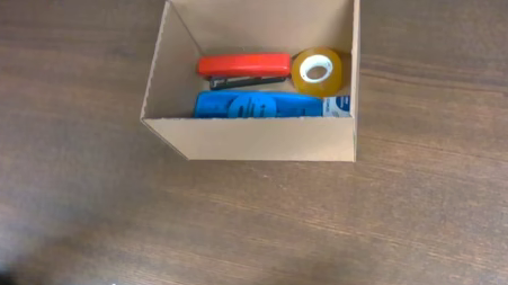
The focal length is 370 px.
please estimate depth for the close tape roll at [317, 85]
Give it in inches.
Depth: 15.9 in.
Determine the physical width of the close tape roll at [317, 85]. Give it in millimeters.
55 mm wide.
